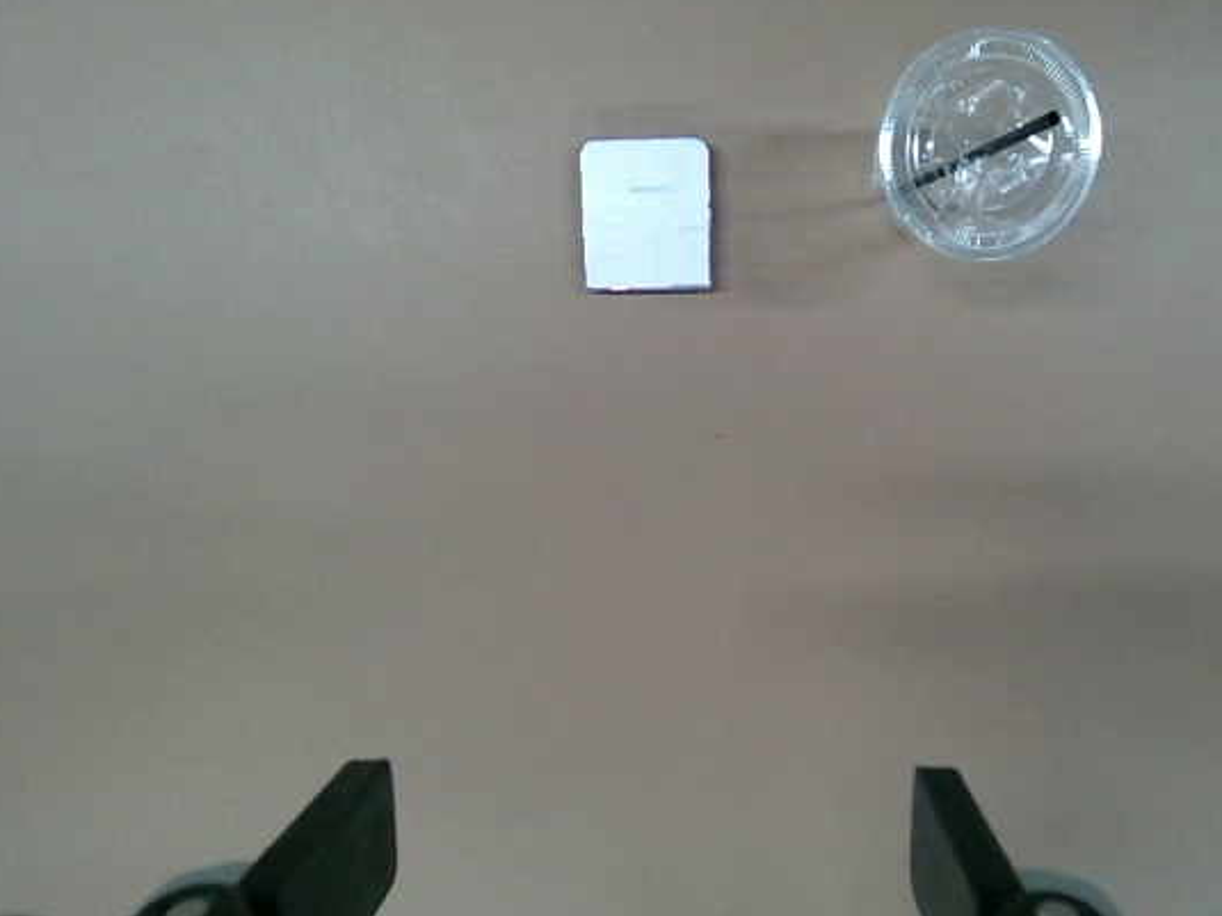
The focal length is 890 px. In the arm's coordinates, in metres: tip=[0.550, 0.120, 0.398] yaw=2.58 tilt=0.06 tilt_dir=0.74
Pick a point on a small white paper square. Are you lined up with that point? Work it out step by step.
Small white paper square: at (647, 188)
Going straight down, the gripper lands at: (707, 448)
Gap right in the image ≈ -0.031 m
Gap up in the image ≈ 0.156 m
Image right, in the arm's axes = (cos(yaw), sin(yaw)) = (cos(2.58), sin(2.58)) = (-0.846, 0.533)
Image up, in the arm's axes = (-sin(yaw), cos(yaw)) = (-0.533, -0.846)
Move = gap right × image right + gap up × image up = -0.031 × (-0.846, 0.533) + 0.156 × (-0.533, -0.846) = (-0.057, -0.148) m
Target = tip + move = (0.550, 0.120) + (-0.057, -0.148) = (0.493, -0.028) m
Distance to move = √((-0.057)² + (-0.148)²) = 0.159 m
Lined up (within 0.02 m)? 0.159 ≥ 0.02, so no
